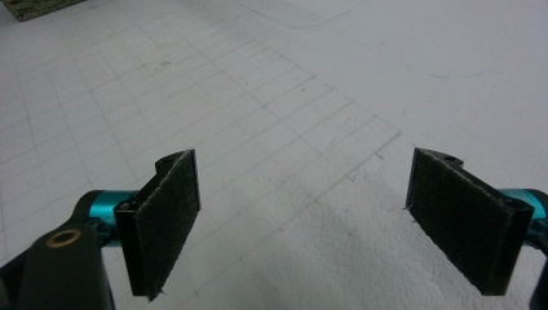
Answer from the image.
1. How far is the gridded mat @ (291, 160) from where the picture was taken?
A. 2.4 in
B. 1.5 in
C. 6.6 in
D. 4.0 in
C.
2. Say the depth of the spot at (264, 151).
A. 10.6 in
B. 6.8 in
B.
3. From where the camera is, is the spot at (235, 233) the more distant one compared to the spot at (533, 131)?
A. No
B. Yes
A.
4. I want to know how far the spot at (529, 52) is from the camera.
A. 12.6 in
B. 8.2 in
B.
5. Estimate how far from the lens the spot at (102, 75) is.
A. 9.7 in
B. 5.4 in
A.
6. Quick one: depth of the spot at (194, 49)?
A. 7.0 in
B. 10.1 in
C. 3.4 in
D. 4.9 in
B.
7. What distance is the spot at (198, 45) from the camera at?
A. 4.8 in
B. 22.3 in
C. 48.2 in
D. 10.3 in
D.
